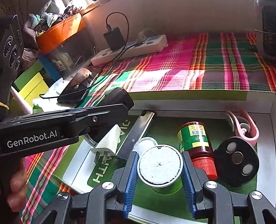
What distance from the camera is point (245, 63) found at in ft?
0.734

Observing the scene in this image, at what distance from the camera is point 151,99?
207 millimetres

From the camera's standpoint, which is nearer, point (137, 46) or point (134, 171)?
point (134, 171)

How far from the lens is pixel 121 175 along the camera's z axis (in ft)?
0.290

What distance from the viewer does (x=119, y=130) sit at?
21.0 cm

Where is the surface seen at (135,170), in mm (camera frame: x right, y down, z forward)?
(-2, 40, 100)

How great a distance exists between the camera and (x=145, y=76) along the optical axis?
0.308 meters

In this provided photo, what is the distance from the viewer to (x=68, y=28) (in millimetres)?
489

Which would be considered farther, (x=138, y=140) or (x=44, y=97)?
(x=44, y=97)

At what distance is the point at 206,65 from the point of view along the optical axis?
26.0cm

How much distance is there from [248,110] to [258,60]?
157 millimetres

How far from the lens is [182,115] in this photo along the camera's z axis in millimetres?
192

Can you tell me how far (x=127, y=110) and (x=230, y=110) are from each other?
0.393 ft

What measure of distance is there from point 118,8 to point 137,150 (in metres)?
0.525

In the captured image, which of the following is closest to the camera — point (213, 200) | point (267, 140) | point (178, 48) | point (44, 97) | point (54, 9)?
point (213, 200)

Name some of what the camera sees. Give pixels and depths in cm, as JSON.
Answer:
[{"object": "black disc", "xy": [236, 162], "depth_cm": 10.2}, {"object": "green round container", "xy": [160, 166], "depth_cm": 10.5}, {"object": "open box", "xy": [272, 125], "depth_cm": 12.4}, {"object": "pink clip", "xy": [240, 131], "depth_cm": 12.4}, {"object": "white charger", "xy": [108, 140], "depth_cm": 18.6}, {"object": "red-capped bottle", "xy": [195, 145], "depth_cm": 12.2}]

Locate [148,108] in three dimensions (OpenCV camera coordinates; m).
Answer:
(0.014, -0.005, 0.220)

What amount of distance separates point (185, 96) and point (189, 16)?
352 millimetres
